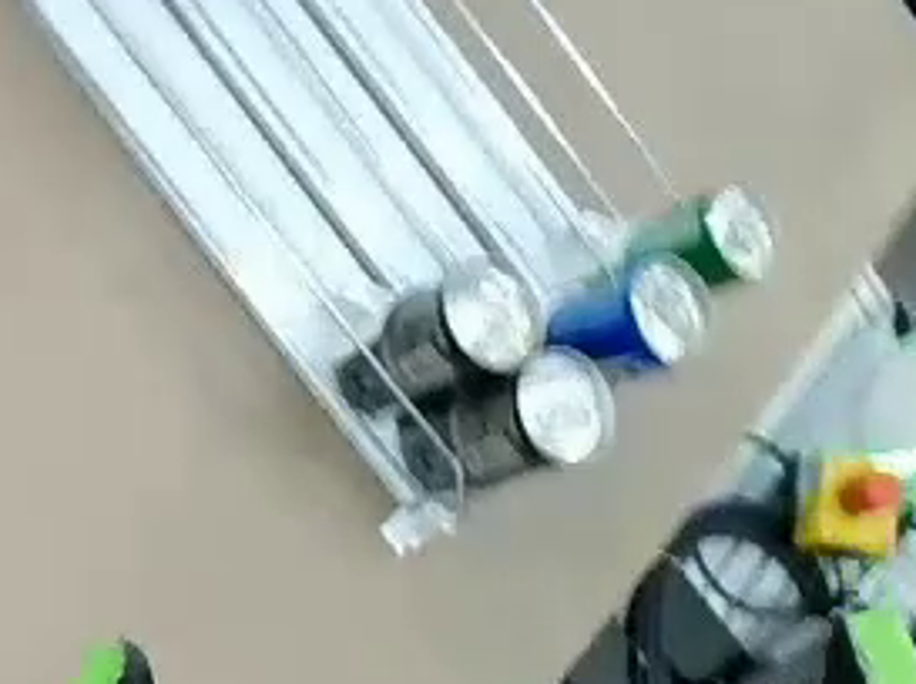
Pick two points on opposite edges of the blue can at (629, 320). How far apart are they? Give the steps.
Real size ~ 4.8 cm
Opposite edges: (606, 279), (655, 367)
Size in the image = sqrt((655 - 606)**2 + (367 - 279)**2) = 101 px
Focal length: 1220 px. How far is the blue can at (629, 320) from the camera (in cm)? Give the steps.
Distance = focal length * real size / size in the image = 1220 * 4.8 / 101 = 58.0 cm
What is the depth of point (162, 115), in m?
0.61
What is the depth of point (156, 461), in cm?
57.2
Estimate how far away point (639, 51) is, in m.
0.81
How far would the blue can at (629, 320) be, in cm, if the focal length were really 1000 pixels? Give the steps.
Distance = focal length * real size / size in the image = 1000 * 4.8 / 101 = 47.5 cm
